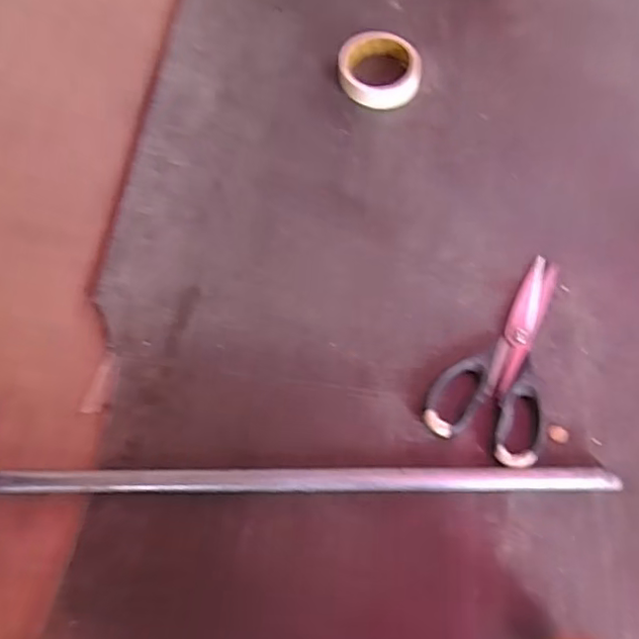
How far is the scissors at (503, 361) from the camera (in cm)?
57.9
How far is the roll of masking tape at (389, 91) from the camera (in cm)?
70.1
